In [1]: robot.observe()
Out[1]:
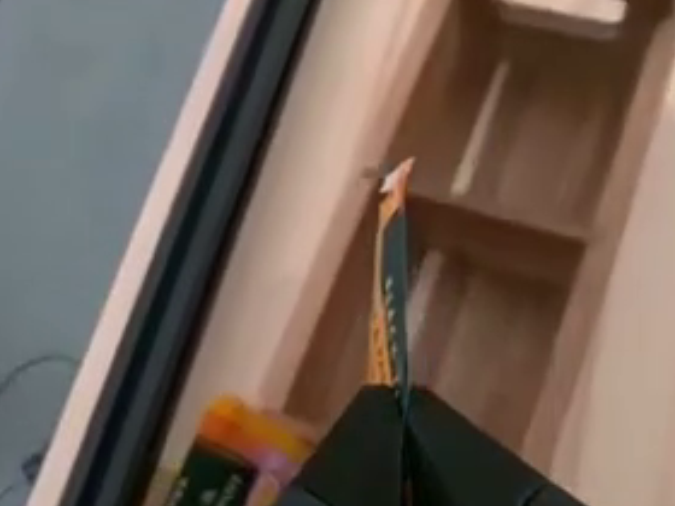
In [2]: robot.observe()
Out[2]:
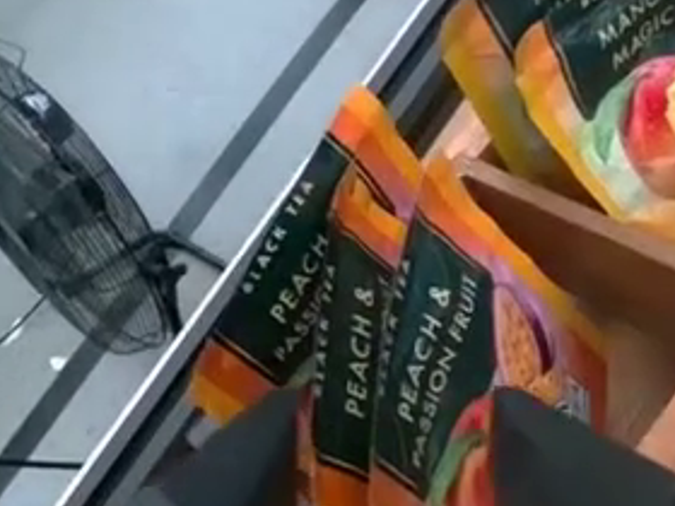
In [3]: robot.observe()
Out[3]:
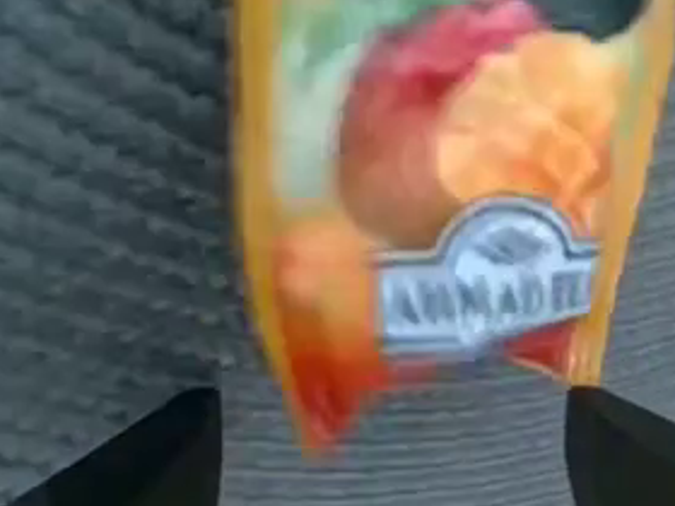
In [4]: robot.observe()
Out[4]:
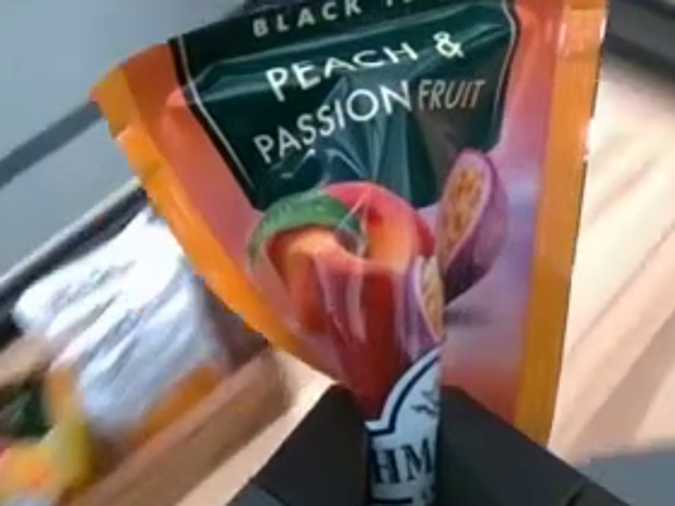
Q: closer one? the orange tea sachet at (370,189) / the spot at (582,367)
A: The orange tea sachet at (370,189).
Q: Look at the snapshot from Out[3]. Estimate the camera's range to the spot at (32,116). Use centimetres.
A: 9 cm.
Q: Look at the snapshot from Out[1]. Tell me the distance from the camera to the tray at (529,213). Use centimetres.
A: 22 cm.
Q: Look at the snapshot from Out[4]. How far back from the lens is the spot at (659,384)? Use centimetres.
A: 38 cm.
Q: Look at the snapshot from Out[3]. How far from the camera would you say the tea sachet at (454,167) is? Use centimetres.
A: 8 cm.
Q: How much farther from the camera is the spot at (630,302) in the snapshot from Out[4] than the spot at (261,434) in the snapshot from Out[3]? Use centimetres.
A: 29 cm.
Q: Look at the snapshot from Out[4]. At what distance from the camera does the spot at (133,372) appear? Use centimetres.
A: 32 cm.
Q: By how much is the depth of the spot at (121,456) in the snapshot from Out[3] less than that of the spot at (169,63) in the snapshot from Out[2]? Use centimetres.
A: 176 cm.
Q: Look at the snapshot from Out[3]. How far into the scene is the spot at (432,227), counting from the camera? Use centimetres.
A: 8 cm.
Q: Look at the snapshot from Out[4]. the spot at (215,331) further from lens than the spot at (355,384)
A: Yes.
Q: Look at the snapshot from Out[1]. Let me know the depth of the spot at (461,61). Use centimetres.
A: 27 cm.
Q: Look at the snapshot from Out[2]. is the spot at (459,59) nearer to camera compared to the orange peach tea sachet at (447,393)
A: No.
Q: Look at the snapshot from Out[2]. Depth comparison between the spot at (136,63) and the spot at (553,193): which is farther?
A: The spot at (136,63).
